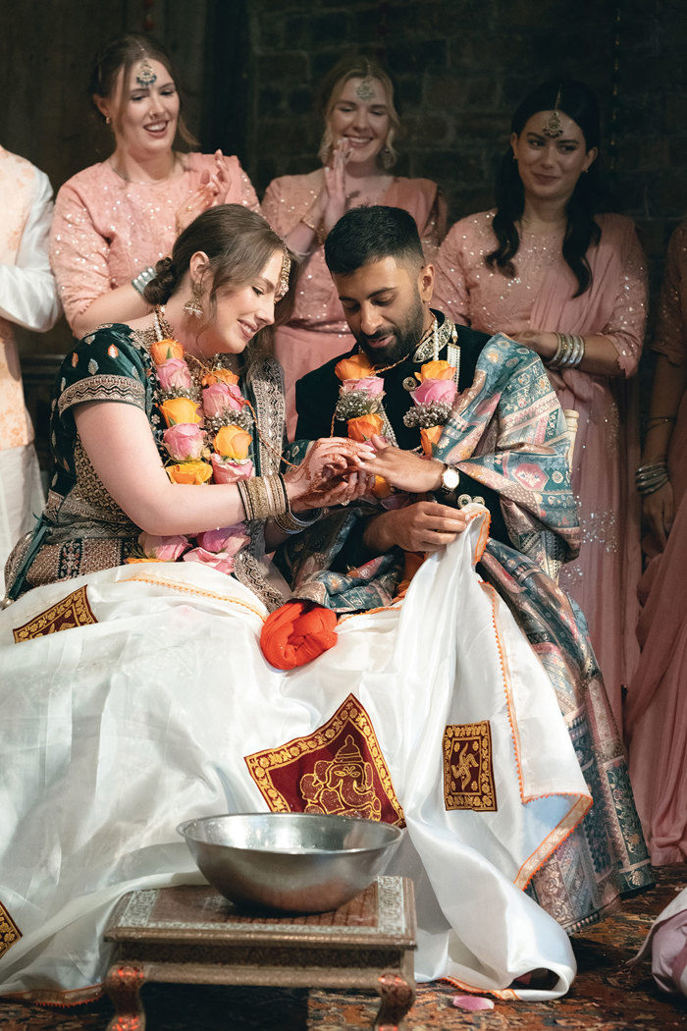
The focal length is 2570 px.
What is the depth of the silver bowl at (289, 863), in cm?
425.8
